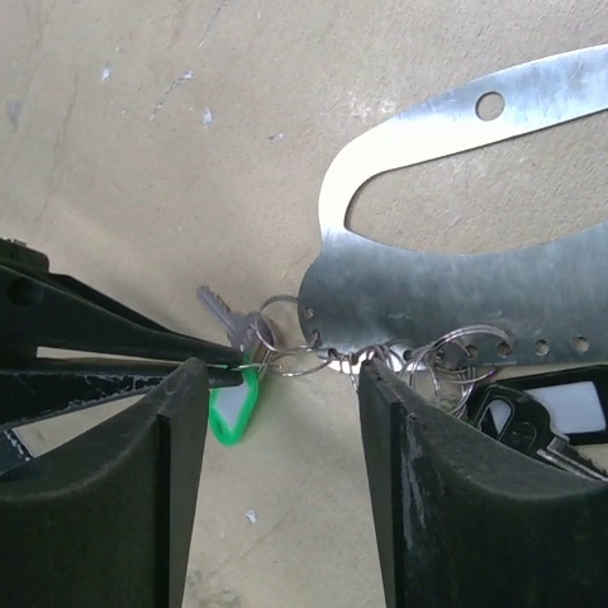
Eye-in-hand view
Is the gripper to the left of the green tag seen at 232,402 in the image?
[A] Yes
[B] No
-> B
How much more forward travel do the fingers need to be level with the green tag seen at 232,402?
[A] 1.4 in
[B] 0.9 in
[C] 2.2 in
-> B
